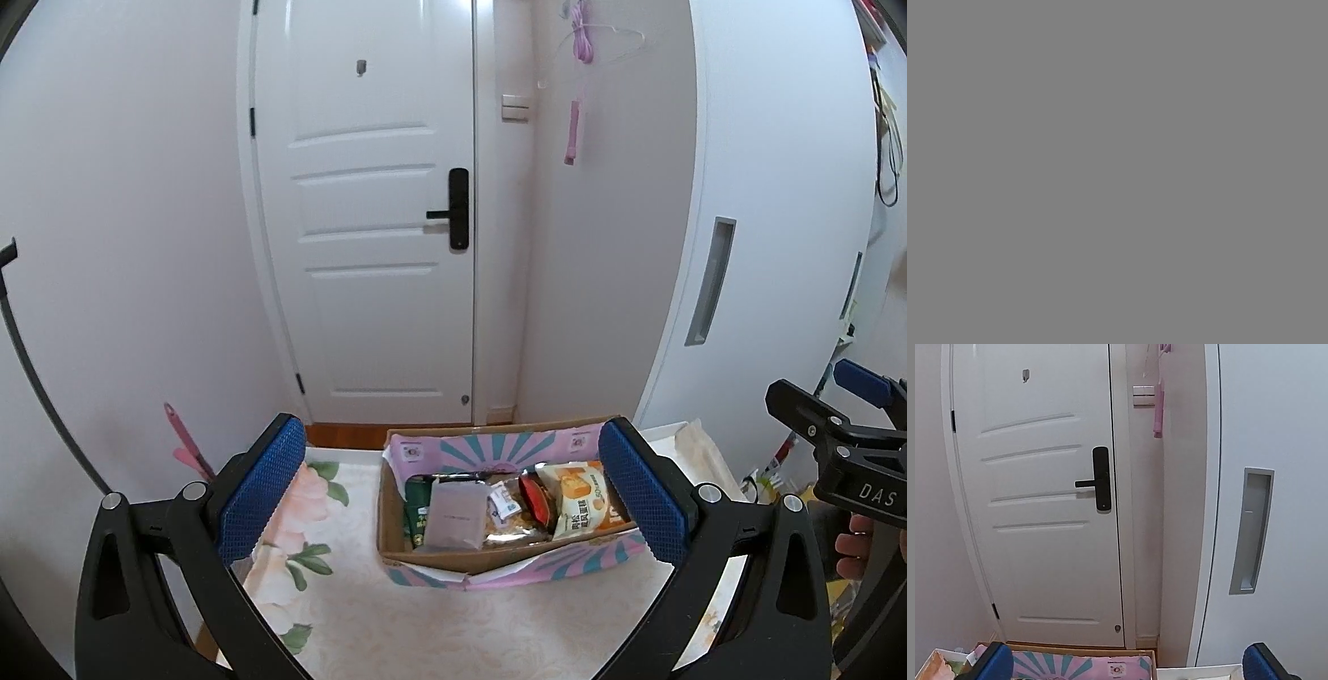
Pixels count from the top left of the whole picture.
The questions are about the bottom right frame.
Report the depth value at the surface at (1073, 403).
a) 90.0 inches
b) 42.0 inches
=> b
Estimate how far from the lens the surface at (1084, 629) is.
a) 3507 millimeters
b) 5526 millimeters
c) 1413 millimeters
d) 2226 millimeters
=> c
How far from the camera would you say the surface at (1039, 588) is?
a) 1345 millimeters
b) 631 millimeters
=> a
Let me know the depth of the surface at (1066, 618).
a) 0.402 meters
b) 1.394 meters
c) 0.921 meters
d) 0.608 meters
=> b
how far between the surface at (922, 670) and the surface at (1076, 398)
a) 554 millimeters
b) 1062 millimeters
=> b
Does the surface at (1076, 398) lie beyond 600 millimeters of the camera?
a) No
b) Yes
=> b
